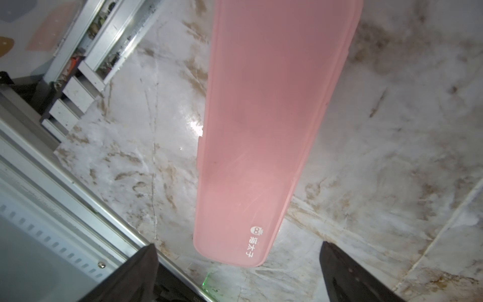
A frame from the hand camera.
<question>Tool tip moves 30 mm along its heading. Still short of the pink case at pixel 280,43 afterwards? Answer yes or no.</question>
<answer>Yes</answer>
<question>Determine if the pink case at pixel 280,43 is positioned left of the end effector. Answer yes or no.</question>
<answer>No</answer>
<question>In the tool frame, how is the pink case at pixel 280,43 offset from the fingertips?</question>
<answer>Right 23 mm, up 98 mm and forward 48 mm</answer>
